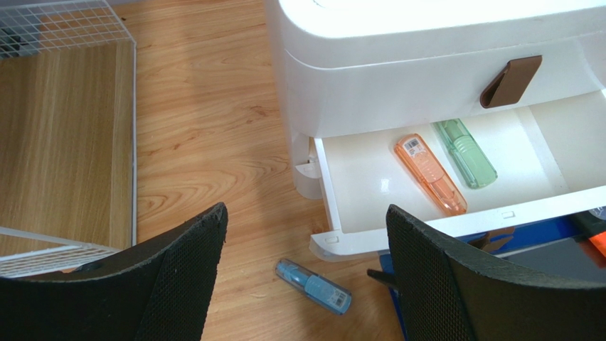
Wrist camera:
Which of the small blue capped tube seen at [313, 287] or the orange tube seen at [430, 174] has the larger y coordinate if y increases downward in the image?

the small blue capped tube

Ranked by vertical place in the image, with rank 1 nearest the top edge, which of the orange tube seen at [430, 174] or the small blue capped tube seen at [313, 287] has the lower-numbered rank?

the orange tube

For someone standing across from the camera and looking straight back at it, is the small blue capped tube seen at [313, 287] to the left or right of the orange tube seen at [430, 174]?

right

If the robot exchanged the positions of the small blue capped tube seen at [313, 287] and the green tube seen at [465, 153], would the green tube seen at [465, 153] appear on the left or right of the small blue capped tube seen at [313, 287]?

left

